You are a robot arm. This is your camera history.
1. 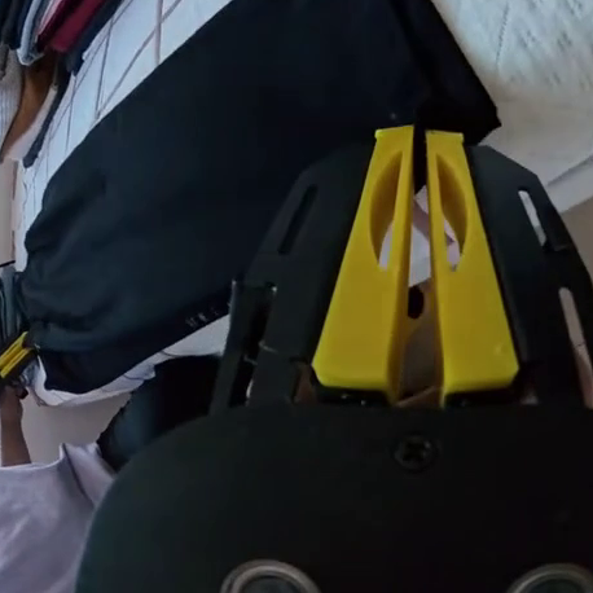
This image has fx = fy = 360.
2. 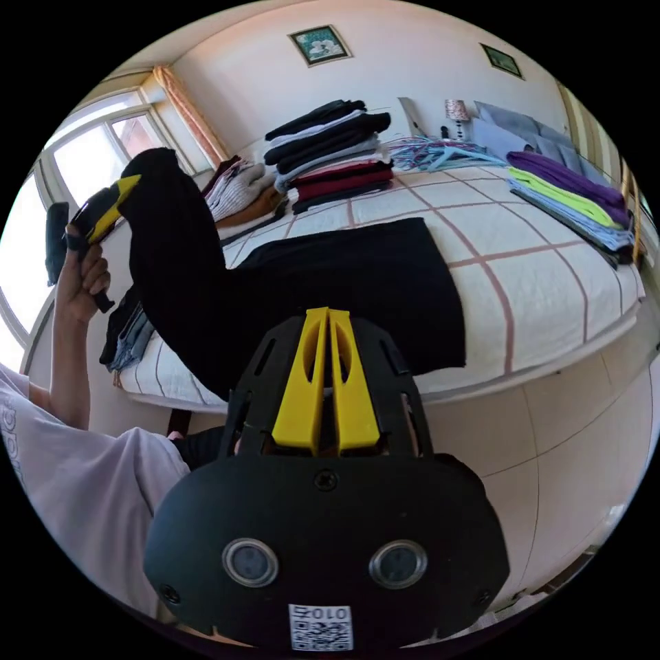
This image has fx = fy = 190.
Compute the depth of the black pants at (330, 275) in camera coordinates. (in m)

0.288 meters.

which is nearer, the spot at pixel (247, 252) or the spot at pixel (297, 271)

The spot at pixel (297, 271).

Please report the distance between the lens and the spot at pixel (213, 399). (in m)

0.339 meters.

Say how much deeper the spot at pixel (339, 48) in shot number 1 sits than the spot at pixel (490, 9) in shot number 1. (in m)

0.057 meters.

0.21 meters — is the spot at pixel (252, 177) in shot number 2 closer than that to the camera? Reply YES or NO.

NO.

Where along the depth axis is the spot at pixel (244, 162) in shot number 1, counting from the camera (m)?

0.239 meters.

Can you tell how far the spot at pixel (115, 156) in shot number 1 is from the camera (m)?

0.373 meters.

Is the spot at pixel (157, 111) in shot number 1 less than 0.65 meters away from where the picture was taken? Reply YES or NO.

YES.

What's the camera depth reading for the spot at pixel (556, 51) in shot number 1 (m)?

0.103 meters.

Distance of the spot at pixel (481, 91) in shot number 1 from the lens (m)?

0.127 meters.

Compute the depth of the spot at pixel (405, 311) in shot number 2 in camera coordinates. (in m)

0.222 meters.

